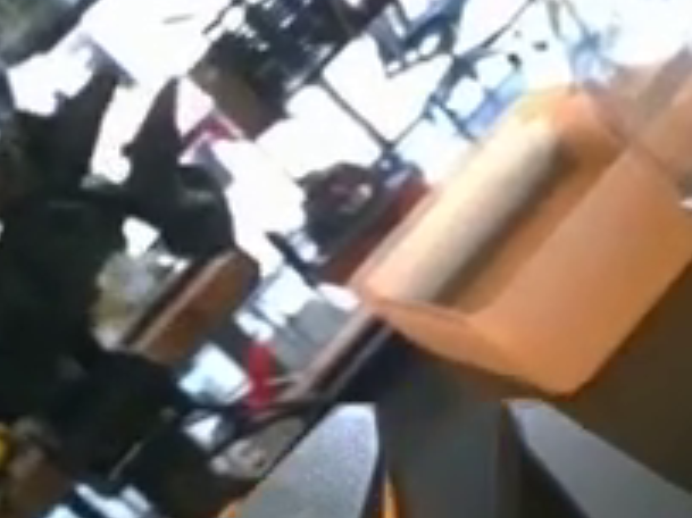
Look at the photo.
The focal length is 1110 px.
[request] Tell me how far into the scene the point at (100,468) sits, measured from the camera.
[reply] 73.8 cm or so.
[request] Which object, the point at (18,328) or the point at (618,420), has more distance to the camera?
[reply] It would be the point at (18,328).
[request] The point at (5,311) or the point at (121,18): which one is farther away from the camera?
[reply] The point at (121,18) is further.
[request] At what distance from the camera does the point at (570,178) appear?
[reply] That's 79.4 cm.
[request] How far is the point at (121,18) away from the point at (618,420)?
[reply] Close to 406.1 cm.
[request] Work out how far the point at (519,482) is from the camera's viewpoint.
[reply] 9.9 cm.
